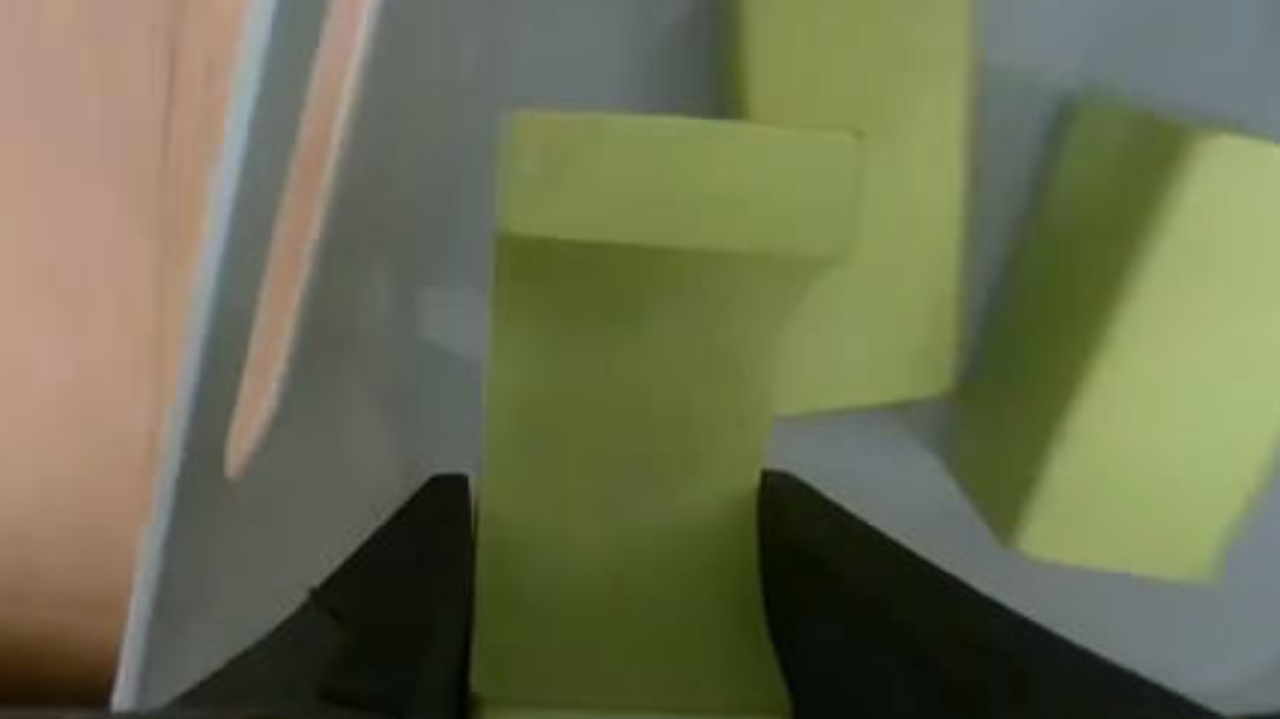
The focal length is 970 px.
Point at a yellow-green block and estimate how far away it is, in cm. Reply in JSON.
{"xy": [1209, 243], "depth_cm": 12.5}
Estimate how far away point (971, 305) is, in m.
0.16
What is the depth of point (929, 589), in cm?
7.5
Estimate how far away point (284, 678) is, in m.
0.06
